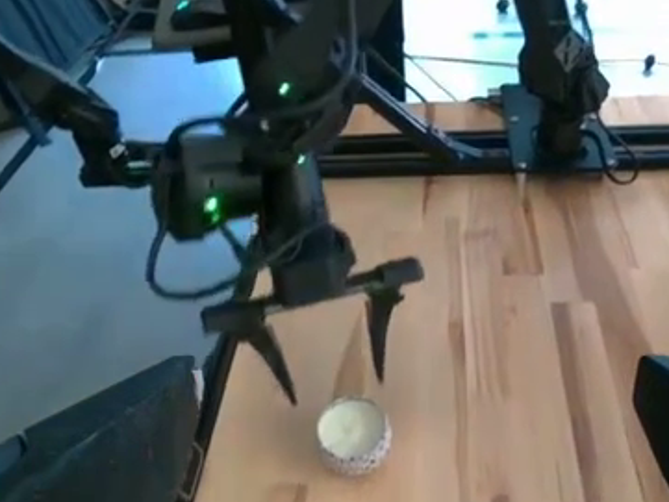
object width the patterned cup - 6.0 cm
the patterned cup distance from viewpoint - 50.6 cm
